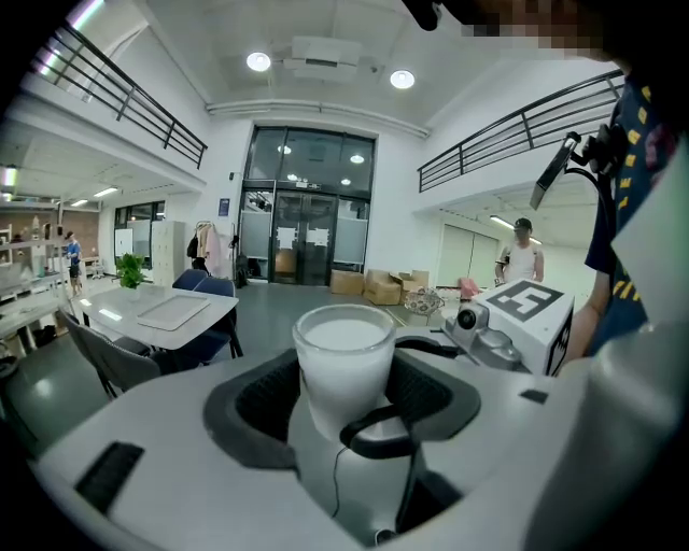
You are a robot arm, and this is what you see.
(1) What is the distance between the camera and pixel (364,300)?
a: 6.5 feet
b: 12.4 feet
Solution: b: 12.4 feet
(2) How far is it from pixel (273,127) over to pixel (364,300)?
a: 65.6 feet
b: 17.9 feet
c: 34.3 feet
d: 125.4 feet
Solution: b: 17.9 feet
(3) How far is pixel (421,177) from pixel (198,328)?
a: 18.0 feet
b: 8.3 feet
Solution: a: 18.0 feet
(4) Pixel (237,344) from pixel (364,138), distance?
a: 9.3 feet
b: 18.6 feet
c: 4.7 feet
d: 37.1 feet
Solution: b: 18.6 feet
